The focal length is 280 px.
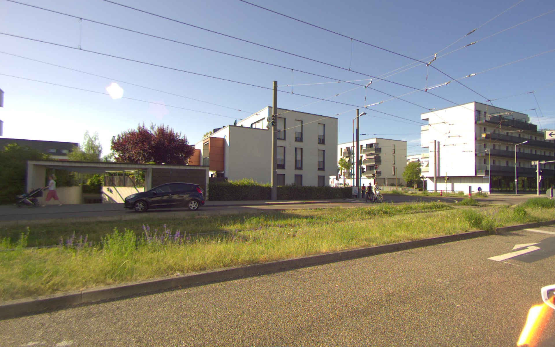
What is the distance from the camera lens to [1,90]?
93.1 ft

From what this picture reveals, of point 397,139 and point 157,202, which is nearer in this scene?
point 157,202

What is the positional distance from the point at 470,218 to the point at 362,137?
73.3m

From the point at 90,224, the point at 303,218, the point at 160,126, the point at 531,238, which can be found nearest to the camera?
the point at 531,238

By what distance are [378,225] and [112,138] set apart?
31.7m

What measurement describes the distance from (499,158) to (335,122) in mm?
44485

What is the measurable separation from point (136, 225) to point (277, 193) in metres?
17.0

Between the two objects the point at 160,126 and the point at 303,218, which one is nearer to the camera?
the point at 303,218

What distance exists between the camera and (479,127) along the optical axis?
54164 millimetres

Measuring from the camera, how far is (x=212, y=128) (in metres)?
33.9

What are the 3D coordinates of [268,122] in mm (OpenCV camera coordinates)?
(-1109, -5246, 29153)

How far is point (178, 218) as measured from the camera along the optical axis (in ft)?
35.3

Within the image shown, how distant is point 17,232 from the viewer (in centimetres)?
789

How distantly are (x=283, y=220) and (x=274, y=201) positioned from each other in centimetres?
1120

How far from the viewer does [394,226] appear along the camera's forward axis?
8.22m

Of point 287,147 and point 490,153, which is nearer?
point 287,147

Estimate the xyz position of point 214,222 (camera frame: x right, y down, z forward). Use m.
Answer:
(-2.26, 1.56, 9.83)

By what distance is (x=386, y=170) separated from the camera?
77194mm

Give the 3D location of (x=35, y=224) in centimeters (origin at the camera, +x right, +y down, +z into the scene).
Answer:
(-789, 152, 920)

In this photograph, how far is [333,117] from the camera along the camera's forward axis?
3395 centimetres

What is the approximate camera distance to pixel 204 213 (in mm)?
12771

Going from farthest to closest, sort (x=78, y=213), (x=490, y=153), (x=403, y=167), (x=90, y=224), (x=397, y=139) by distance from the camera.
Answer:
(x=397, y=139) → (x=403, y=167) → (x=490, y=153) → (x=78, y=213) → (x=90, y=224)

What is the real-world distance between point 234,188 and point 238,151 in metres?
5.40
